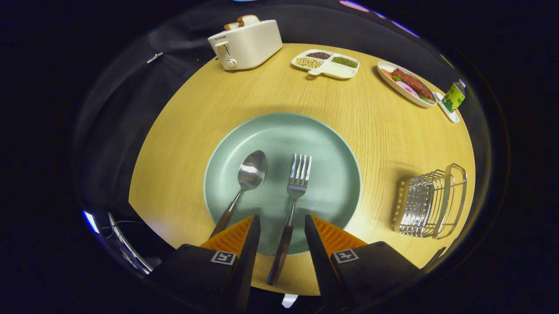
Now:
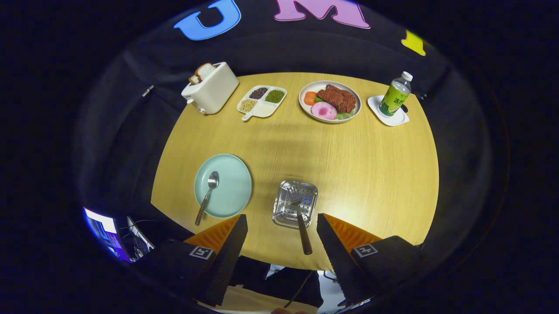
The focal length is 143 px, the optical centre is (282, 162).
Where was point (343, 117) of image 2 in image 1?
[429, 102]
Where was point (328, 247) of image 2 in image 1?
on the gripper
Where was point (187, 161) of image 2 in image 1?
[191, 133]
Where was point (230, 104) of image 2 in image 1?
[274, 62]
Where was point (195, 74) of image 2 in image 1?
[238, 21]
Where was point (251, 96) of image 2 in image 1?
[310, 56]
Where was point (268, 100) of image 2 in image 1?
[338, 62]
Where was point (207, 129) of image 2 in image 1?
[237, 87]
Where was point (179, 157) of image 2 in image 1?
[177, 129]
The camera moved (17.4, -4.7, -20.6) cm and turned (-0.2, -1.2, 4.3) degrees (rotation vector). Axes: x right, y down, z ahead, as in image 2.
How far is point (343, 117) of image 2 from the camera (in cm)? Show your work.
In image 1: (429, 102)
Lens distortion: too large to triangulate
Estimated depth ≈ 37.5 cm
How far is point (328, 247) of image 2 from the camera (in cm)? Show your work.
In image 1: it moves with the camera, so can't triangulate
Estimated depth ≈ 10.4 cm
